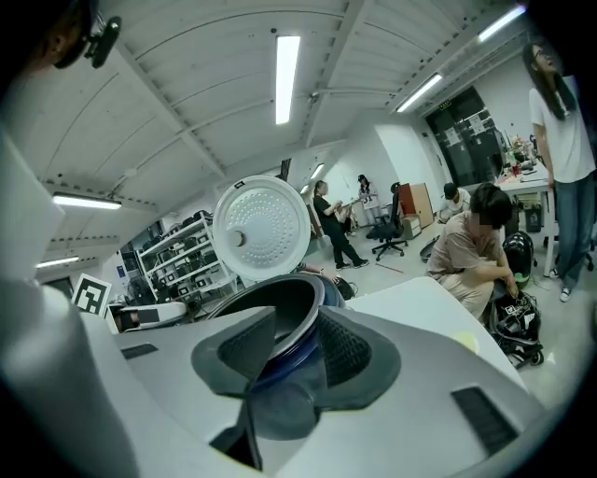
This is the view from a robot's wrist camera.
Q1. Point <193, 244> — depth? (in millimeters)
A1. 2507

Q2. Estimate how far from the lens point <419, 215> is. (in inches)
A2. 88.1

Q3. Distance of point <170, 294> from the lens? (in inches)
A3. 83.4

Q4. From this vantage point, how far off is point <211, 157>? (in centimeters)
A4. 215.5

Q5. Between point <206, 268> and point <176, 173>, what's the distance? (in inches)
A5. 76.8

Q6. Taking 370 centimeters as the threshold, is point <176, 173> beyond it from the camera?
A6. No.

